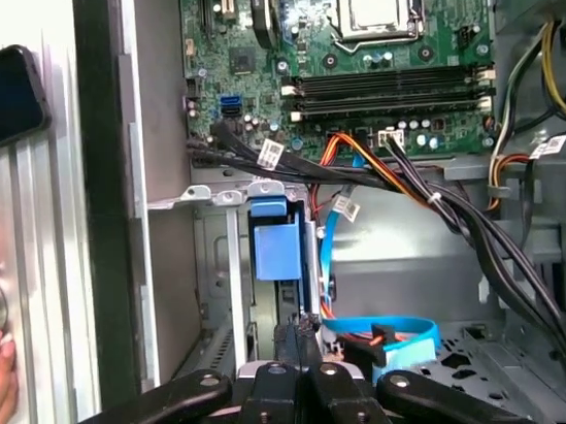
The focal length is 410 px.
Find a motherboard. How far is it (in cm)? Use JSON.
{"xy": [322, 32], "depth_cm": 32.8}
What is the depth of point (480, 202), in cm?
32.8
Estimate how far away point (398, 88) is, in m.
0.316
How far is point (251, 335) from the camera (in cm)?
20.3
